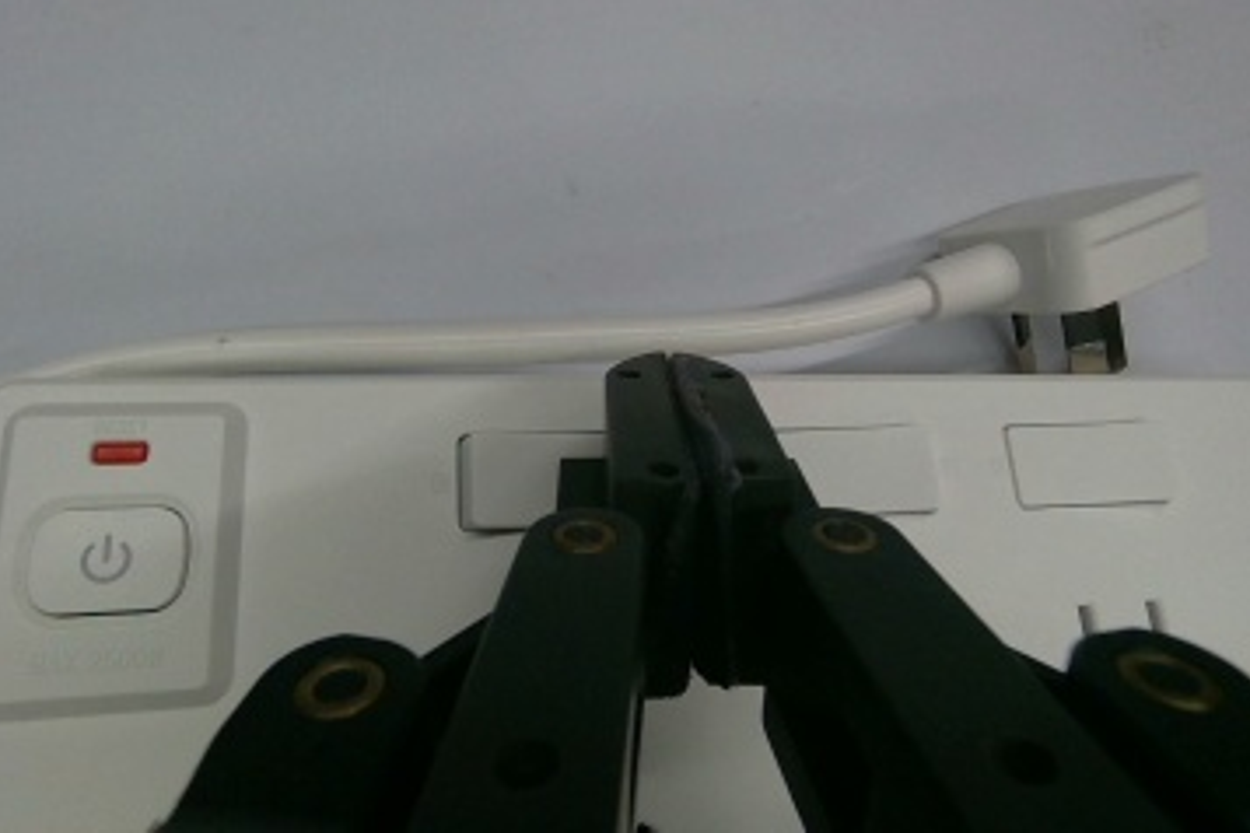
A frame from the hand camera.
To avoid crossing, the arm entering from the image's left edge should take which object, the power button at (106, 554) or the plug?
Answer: the power button
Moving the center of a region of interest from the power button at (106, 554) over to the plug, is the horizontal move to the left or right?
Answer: right
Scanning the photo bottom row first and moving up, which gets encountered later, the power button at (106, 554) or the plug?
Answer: the plug
